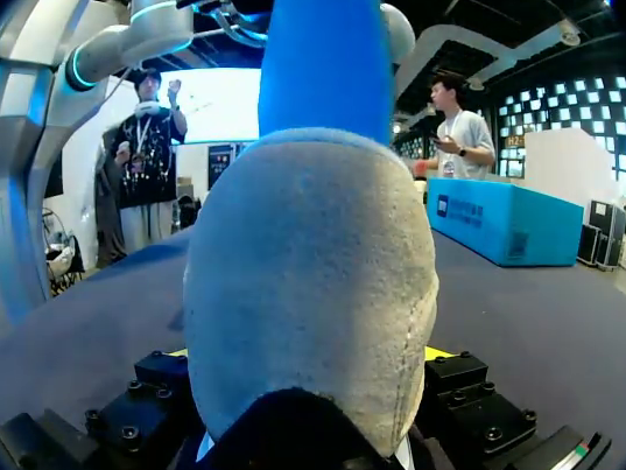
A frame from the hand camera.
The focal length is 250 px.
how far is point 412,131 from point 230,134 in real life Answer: 232.1 inches.
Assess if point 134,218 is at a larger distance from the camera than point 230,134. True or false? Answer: False.
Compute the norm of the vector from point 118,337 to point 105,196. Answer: 119.7 inches.
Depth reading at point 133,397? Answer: 1.8 inches.
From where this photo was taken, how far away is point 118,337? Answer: 5.6 inches.
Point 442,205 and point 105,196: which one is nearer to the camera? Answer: Point 442,205.
